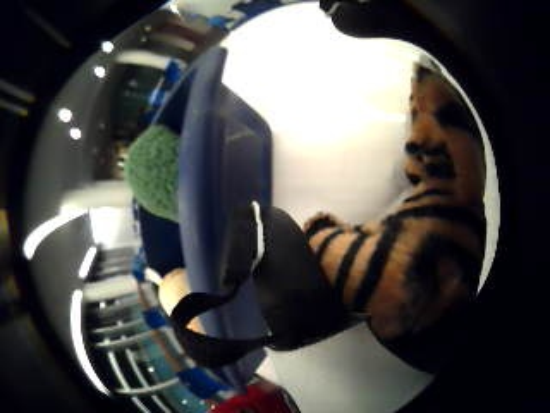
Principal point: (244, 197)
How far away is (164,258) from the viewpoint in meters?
0.235

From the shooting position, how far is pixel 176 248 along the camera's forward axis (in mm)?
255

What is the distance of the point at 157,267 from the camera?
22.0 cm
